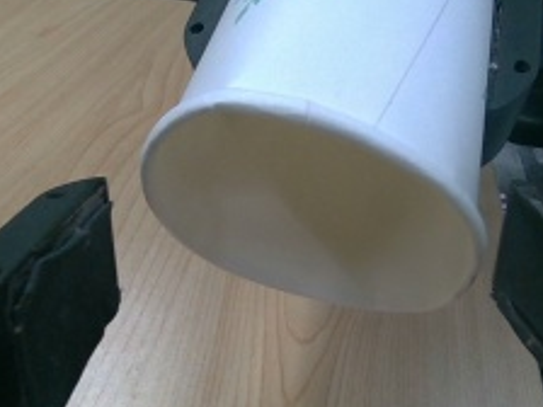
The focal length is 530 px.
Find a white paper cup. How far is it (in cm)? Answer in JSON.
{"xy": [347, 73], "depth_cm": 7.4}
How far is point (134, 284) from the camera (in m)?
0.227
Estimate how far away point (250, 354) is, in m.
0.207
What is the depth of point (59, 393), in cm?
8.5
